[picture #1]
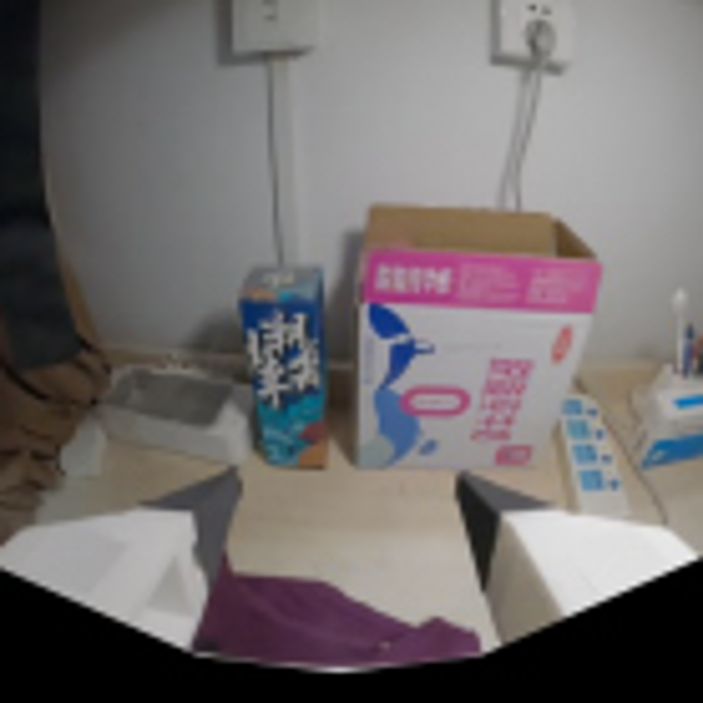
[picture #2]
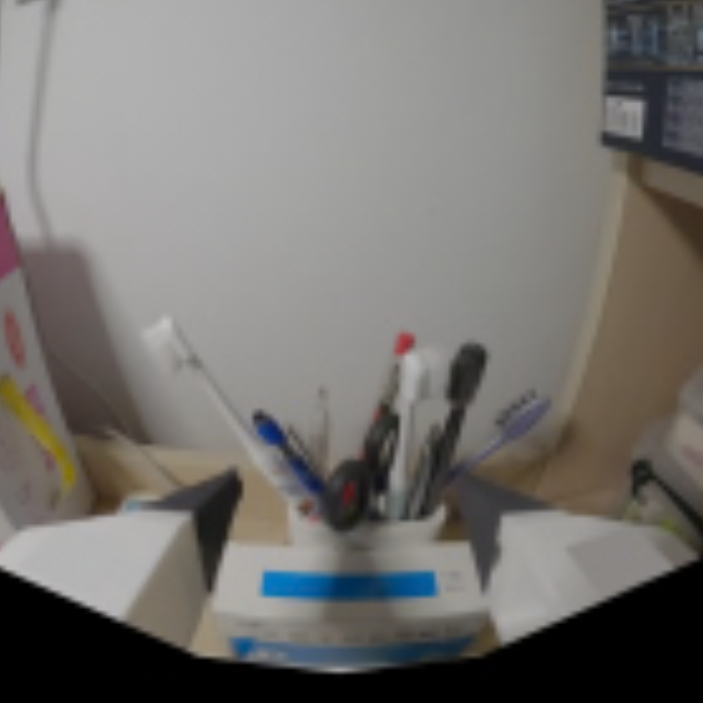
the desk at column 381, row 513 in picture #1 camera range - 46.9 centimetres
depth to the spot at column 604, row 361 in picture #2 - 29.1 centimetres
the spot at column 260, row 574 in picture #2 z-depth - 21.3 centimetres
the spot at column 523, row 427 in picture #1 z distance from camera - 46.0 centimetres
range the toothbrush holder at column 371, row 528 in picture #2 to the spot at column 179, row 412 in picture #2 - 24.2 centimetres
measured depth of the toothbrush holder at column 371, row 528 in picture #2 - 23.0 centimetres
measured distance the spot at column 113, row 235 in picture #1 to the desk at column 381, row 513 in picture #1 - 51.6 centimetres
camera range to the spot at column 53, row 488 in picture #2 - 26.7 centimetres
